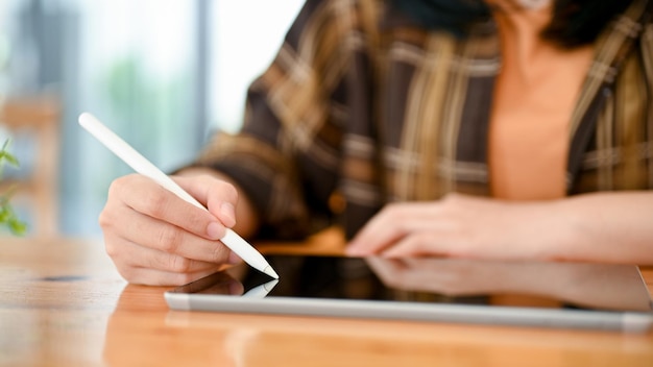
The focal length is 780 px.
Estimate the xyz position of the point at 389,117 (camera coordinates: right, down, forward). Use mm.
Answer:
(89, -93, 1106)

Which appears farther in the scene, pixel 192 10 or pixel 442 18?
pixel 192 10

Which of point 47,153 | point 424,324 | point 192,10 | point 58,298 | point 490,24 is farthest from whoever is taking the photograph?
point 192,10

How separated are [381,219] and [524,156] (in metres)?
0.28

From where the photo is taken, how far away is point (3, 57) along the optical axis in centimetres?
457

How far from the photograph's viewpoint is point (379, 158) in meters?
1.16

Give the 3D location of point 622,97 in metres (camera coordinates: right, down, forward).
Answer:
(0.36, -0.11, 0.96)

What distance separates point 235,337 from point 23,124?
2.50 metres

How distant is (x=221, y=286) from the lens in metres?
0.52

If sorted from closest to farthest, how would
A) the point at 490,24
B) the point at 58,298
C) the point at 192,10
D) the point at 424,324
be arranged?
1. the point at 424,324
2. the point at 58,298
3. the point at 490,24
4. the point at 192,10

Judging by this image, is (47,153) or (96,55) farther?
(96,55)

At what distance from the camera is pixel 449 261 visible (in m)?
0.69

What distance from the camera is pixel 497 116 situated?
1.03 meters

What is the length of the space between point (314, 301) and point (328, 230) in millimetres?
766

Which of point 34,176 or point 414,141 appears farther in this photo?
point 34,176

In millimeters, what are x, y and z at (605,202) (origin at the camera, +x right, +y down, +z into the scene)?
(270, 19, 760)

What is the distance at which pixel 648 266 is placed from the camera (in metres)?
0.71

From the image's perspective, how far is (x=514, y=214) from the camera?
80 centimetres

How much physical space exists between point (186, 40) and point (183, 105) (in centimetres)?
37

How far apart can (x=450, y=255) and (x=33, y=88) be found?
425 centimetres

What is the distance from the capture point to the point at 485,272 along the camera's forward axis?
604mm

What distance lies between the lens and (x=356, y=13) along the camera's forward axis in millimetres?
1161

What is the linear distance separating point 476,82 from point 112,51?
11.9ft
